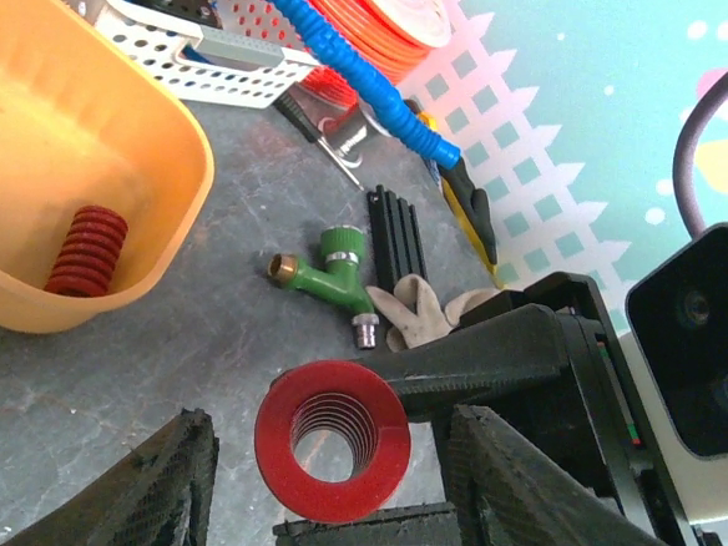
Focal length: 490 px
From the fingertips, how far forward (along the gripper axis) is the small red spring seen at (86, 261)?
around 16 cm
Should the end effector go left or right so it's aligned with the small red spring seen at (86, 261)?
left
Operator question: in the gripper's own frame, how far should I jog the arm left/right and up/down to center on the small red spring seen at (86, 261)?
left by 13 cm, then down by 3 cm
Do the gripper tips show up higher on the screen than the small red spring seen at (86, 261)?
no
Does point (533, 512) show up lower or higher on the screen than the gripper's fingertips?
lower
